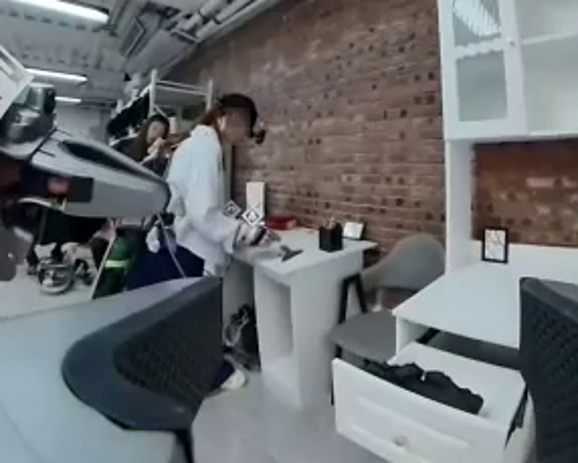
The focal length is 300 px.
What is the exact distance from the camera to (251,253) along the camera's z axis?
154.9 centimetres

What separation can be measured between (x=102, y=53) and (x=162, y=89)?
8.720ft

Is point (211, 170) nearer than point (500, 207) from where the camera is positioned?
No

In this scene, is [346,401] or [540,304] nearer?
[540,304]

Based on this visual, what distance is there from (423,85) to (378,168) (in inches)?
19.91

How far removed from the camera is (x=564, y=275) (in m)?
0.820

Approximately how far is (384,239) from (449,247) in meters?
0.586

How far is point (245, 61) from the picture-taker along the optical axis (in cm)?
249.6

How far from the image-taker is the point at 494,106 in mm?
780

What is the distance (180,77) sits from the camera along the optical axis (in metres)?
3.798

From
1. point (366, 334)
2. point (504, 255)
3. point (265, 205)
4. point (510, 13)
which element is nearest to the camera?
point (510, 13)

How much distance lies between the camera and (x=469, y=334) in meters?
0.679

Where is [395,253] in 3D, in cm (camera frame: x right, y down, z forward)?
(51.6, 12.8, 149.8)

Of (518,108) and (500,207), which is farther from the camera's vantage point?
(500,207)

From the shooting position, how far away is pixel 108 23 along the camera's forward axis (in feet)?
8.110

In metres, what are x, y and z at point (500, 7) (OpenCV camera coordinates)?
(0.680, -0.715, 0.656)

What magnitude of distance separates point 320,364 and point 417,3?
188.0cm

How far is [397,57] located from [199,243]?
1338 millimetres

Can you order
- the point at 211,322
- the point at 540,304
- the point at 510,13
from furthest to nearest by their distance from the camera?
the point at 510,13 → the point at 211,322 → the point at 540,304

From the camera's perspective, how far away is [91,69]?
4.674m

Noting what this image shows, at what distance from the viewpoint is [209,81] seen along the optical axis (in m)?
2.922

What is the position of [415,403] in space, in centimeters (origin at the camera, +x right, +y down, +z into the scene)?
(21.4, 33.7, 54.6)

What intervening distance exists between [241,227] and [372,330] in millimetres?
717
